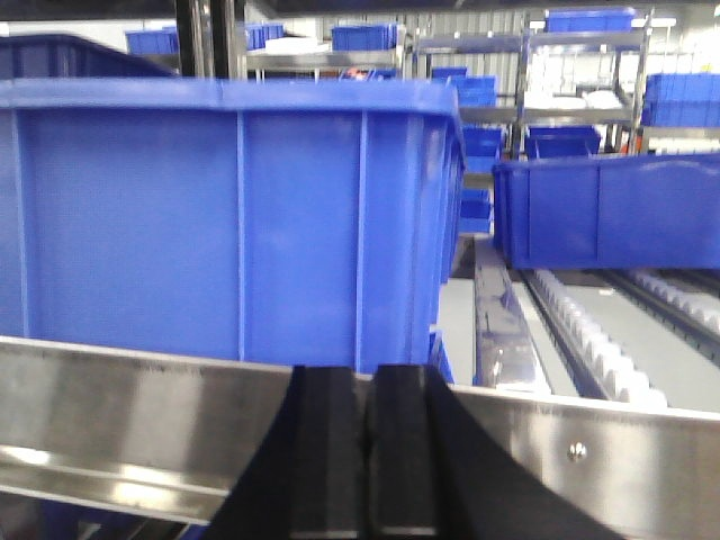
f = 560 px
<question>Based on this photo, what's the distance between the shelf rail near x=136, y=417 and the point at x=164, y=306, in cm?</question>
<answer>7.3</answer>
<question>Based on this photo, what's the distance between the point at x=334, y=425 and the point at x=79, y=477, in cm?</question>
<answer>30.9</answer>
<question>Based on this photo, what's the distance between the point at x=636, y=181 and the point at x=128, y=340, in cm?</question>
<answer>73.2</answer>
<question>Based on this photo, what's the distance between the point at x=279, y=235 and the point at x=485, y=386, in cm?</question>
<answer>14.6</answer>
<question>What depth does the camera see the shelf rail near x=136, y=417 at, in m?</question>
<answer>0.336</answer>
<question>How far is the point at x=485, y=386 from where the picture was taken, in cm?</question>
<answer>32.1</answer>
